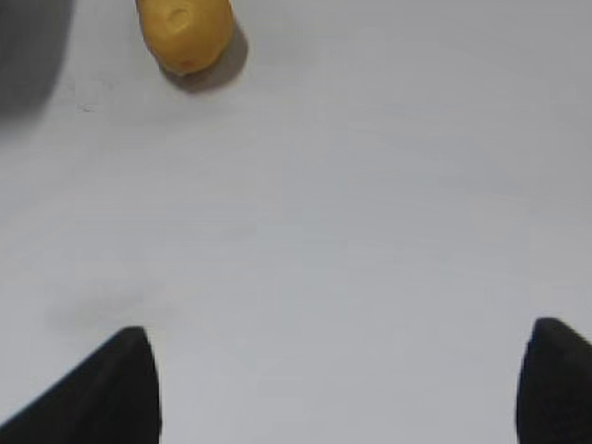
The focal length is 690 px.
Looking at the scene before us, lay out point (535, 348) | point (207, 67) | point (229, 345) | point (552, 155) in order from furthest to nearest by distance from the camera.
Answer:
point (207, 67) > point (552, 155) > point (229, 345) > point (535, 348)

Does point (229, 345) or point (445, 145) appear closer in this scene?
point (229, 345)

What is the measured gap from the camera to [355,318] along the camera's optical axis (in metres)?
0.37

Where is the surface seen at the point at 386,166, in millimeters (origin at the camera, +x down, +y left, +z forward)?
(-35, -57, 432)

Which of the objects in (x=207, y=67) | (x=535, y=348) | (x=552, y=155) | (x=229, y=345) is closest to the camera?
(x=535, y=348)

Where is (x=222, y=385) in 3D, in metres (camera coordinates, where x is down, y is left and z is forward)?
(0.082, 0.037, 0.351)

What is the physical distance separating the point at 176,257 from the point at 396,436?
6.19 inches

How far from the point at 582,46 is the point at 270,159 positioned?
0.24 metres

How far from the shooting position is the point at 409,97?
0.47 m

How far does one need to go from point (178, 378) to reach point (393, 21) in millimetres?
306

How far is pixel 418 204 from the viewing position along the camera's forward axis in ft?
1.36

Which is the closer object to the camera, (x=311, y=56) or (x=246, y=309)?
(x=246, y=309)

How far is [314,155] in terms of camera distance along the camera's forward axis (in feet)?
1.44

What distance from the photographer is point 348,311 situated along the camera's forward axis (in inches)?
14.68

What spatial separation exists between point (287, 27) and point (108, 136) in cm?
15.4

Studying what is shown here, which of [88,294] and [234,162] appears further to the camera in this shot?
[234,162]

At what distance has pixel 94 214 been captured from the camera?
418mm

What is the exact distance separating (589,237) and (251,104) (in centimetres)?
23.0

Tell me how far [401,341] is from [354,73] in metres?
0.21

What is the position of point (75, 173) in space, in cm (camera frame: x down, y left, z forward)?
(-2.9, 13.3, 43.7)

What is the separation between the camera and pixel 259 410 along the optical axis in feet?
1.12

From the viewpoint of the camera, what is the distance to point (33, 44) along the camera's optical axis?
19.97 inches

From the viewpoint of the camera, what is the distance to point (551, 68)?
47.9 cm
